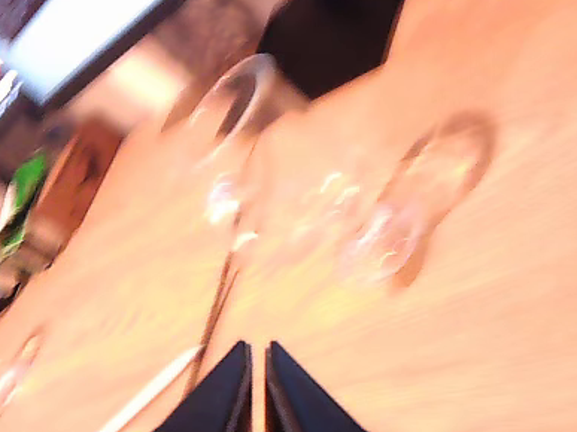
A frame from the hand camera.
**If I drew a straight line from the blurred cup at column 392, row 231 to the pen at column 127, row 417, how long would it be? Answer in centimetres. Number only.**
22.5

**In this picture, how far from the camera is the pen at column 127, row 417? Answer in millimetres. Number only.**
448

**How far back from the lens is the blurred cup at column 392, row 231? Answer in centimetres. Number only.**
35.7

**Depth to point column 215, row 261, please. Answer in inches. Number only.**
19.1

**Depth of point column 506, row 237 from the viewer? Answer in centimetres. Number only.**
29.8

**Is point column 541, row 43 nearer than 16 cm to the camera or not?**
No.

